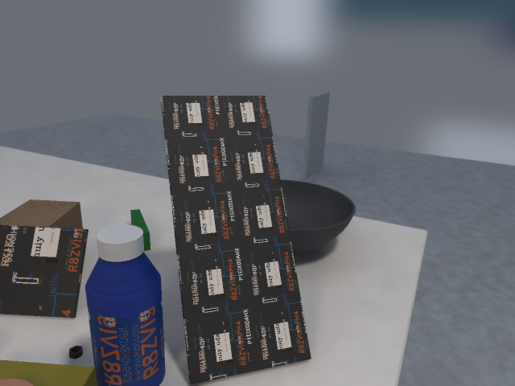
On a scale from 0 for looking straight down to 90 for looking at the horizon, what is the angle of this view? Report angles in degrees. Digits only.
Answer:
70
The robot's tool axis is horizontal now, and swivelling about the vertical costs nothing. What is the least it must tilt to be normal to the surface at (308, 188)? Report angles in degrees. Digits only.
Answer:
21
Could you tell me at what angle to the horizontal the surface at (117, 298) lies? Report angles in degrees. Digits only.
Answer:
65
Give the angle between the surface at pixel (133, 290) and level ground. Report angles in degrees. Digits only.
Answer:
62
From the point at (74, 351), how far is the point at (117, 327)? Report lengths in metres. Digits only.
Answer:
0.096
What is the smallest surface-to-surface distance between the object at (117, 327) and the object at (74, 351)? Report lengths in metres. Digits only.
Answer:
0.024
